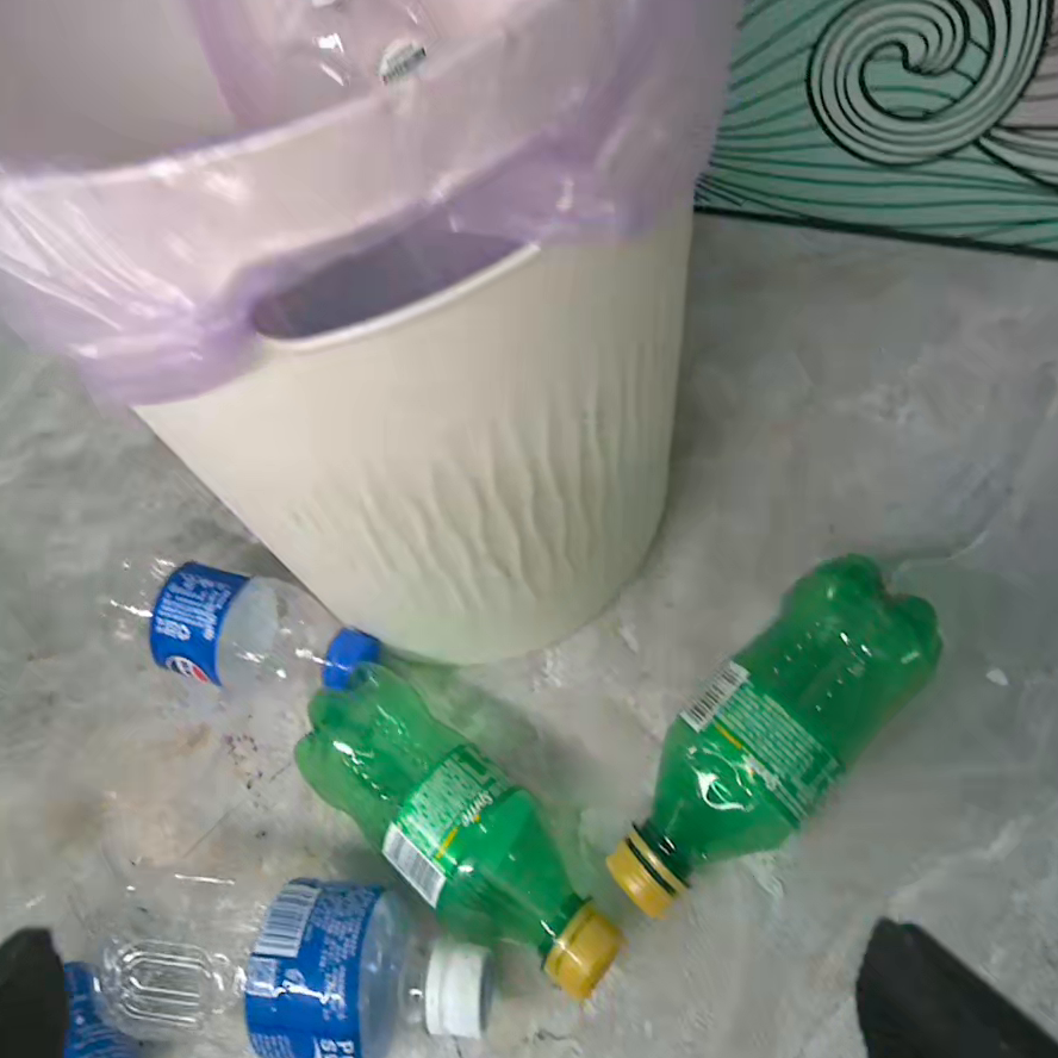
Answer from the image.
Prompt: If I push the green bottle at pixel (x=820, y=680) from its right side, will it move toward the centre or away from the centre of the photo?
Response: Toward the centre

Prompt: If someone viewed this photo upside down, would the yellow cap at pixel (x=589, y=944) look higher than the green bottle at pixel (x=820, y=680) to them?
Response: Yes

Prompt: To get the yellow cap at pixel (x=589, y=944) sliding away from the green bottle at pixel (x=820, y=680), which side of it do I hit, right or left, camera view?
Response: Right

